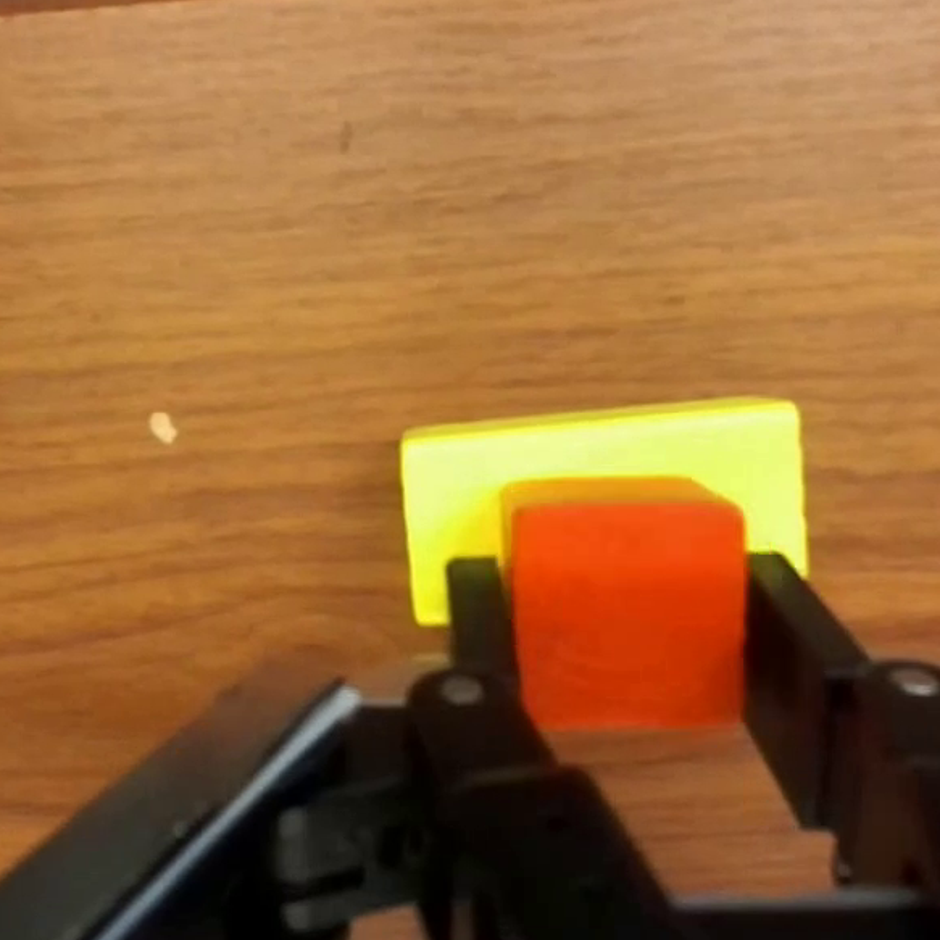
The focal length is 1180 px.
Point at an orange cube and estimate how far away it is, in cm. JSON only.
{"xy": [631, 615], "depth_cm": 15.7}
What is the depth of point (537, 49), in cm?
19.7
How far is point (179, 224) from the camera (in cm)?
20.2
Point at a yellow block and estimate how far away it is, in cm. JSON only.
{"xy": [602, 440], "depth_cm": 17.6}
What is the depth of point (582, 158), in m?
0.199
